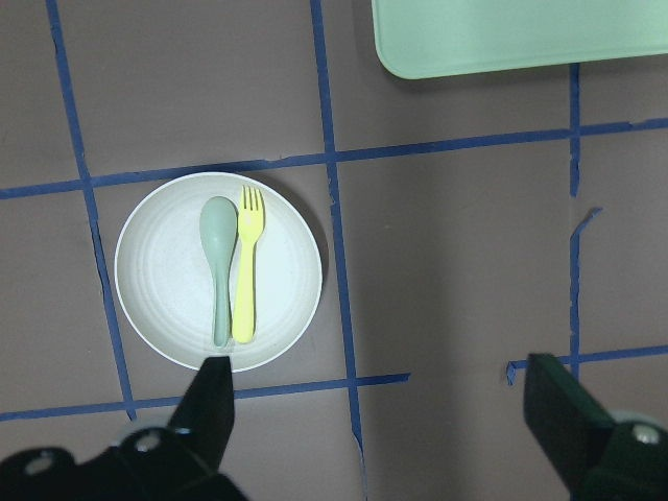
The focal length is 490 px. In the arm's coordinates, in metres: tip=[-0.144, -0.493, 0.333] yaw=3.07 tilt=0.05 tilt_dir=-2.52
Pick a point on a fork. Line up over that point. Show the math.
Fork: pixel (252, 206)
Where the gripper would land: (347, 229)
Offset right in the image ≈ -0.094 m
Offset up in the image ≈ 0.026 m
Image right, in the arm's axes = (cos(yaw), sin(yaw)) = (cos(3.07), sin(3.07)) = (-0.997, 0.072)
Image up, in the arm's axes = (-sin(yaw), cos(yaw)) = (-0.072, -0.997)
Move = offset right × image right + offset up × image up = -0.094 × (-0.997, 0.072) + 0.026 × (-0.072, -0.997) = (0.092, -0.033) m
New position = tip + move = (-0.144, -0.493) + (0.092, -0.033) = (-0.052, -0.526) m
Length of the move = √(0.092² + (-0.033)²) = 0.098 m
Already lined up (within 0.02 m)? 0.098 ≥ 0.02, so no
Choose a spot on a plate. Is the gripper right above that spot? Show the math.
Plate: pixel (161, 266)
Where the gripper would land: (347, 229)
Offset right in the image ≈ -0.191 m
Offset up in the image ≈ -0.035 m
Image right, in the arm's axes = (cos(yaw), sin(yaw)) = (cos(3.07), sin(3.07)) = (-0.997, 0.072)
Image up, in the arm's axes = (-sin(yaw), cos(yaw)) = (-0.072, -0.997)
Move = offset right × image right + offset up × image up = -0.191 × (-0.997, 0.072) + (-0.035) × (-0.072, -0.997) = (0.193, 0.021) m
New position = tip + move = (-0.144, -0.493) + (0.193, 0.021) = (0.049, -0.472) m
Length of the move = √(0.193² + 0.021²) = 0.194 m
Lined up (within 0.02 m)? 0.194 ≥ 0.02, so no
